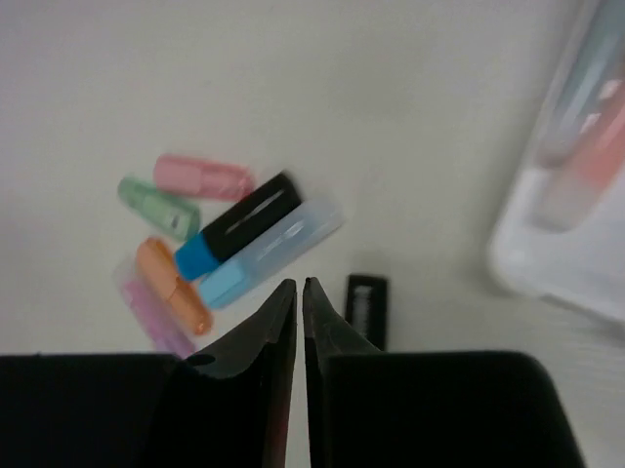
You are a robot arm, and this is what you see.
Roughly how long would you say the orange-capped highlighter at (x=154, y=258) is (centimetres)?
About 8.2 cm.

Camera-to-orange-capped highlighter at (x=154, y=258) range (centimetres)?
Approximately 28.4 cm.

